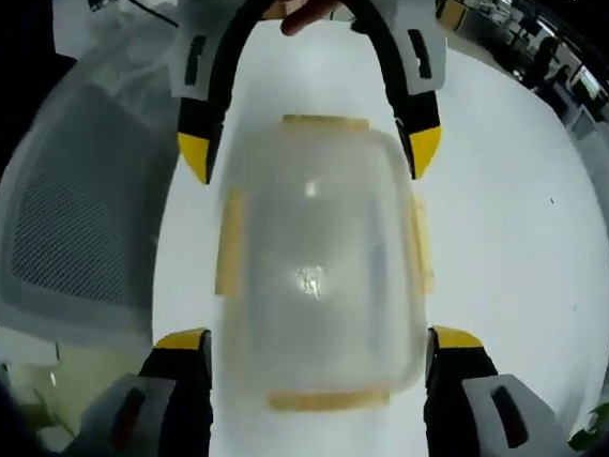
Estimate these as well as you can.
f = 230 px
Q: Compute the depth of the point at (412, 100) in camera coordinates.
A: 8.7 cm
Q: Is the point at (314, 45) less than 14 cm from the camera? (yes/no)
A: no
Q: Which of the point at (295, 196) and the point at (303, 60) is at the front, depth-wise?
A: the point at (295, 196)
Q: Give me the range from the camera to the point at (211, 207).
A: 20.2 cm
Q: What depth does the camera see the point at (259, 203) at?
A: 19.6 cm
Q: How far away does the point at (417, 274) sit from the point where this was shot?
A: 18.1 cm
